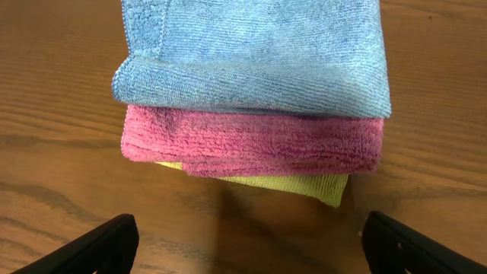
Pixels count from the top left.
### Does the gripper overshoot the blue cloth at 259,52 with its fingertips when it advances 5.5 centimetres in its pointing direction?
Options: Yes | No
No

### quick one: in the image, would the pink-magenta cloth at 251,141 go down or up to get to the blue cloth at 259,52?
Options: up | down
up

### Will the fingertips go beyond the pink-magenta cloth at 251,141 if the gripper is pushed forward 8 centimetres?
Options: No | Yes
Yes

